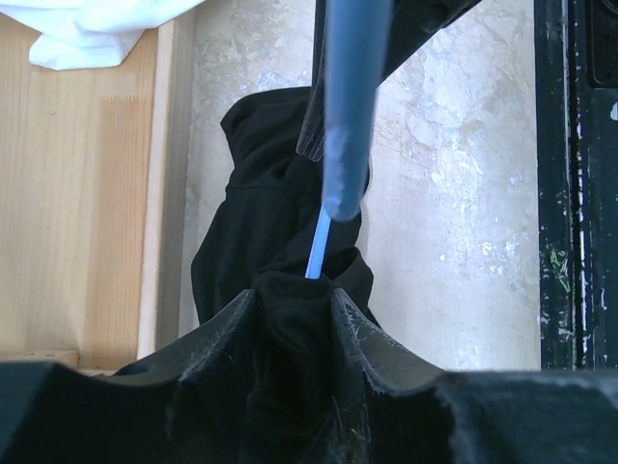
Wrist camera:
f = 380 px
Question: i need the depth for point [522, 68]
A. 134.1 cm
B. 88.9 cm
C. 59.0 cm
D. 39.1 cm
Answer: D

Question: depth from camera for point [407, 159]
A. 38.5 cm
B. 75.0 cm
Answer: A

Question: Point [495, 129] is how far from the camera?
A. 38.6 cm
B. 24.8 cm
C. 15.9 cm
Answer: A

